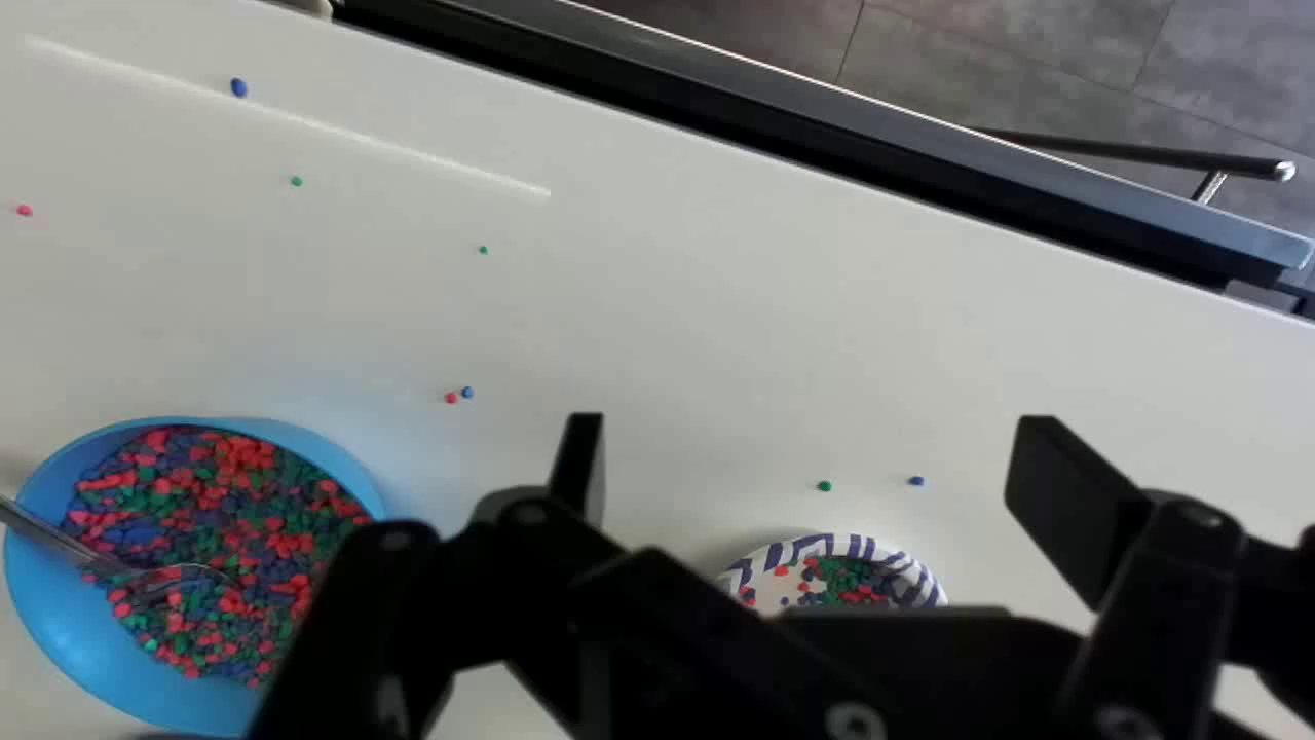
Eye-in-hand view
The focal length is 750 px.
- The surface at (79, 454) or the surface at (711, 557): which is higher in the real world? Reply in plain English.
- The one that's higher is the surface at (79, 454).
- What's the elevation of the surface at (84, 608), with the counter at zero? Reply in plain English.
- Measured up from the counter, the surface at (84, 608) is at 16mm.
